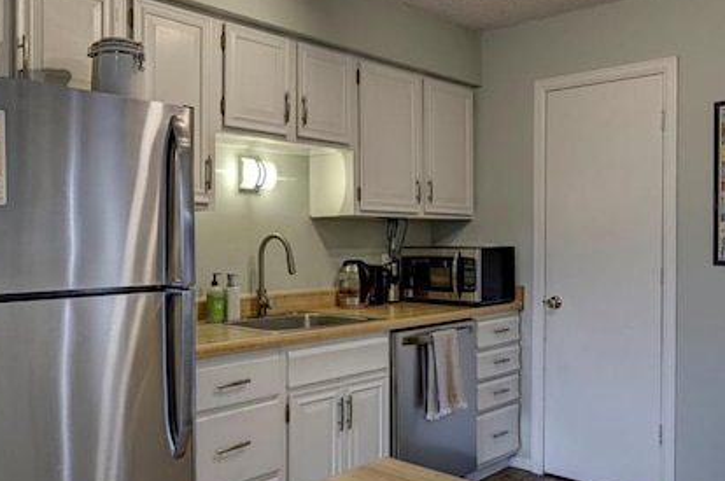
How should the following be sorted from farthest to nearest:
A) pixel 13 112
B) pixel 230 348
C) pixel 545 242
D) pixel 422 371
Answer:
pixel 545 242, pixel 422 371, pixel 230 348, pixel 13 112

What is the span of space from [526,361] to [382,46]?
1819mm

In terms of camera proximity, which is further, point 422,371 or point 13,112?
point 422,371

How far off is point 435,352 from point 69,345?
173cm

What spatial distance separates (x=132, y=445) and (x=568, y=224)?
8.16 feet

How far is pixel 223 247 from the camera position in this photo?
10.0 ft

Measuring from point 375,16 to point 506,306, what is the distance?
1.60 meters

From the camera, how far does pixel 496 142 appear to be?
386cm

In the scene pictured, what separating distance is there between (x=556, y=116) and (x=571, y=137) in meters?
0.15

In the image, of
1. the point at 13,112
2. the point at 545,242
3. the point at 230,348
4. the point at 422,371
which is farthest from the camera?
the point at 545,242

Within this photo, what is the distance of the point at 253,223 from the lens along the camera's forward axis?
10.5 ft

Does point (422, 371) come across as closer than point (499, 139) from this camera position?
Yes

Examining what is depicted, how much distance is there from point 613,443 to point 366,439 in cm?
137

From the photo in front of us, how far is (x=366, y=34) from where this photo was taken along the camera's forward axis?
10.6 feet

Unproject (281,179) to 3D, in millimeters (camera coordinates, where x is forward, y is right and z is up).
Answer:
(3330, -394, 295)

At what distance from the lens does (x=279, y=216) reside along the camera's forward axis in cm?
331

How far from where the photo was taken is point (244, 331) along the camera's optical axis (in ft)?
8.46

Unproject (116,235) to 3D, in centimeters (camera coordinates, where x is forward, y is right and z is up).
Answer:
(184, -66, 1)

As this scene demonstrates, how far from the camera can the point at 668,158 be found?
3.22 metres

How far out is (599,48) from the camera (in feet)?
11.3

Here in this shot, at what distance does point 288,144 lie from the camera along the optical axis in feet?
9.74

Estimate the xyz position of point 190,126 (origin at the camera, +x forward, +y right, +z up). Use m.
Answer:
(2.06, -0.52, 0.34)
